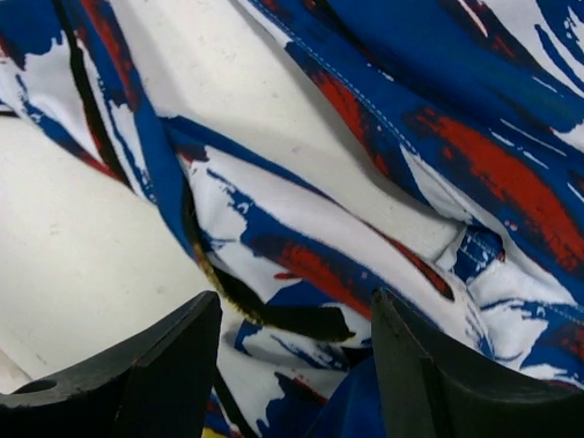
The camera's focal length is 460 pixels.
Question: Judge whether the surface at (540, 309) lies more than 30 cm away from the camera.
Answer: no

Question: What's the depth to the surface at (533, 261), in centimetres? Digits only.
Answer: 21.7

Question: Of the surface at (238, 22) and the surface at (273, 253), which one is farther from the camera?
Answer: surface at (238, 22)

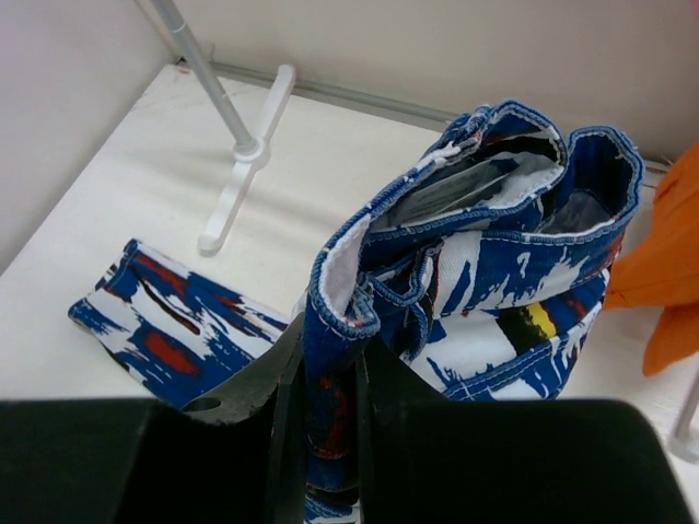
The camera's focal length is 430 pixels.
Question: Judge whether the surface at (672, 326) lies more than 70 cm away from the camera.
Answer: no

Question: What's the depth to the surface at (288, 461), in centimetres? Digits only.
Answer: 7.7

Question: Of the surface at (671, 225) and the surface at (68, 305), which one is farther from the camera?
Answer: surface at (68, 305)

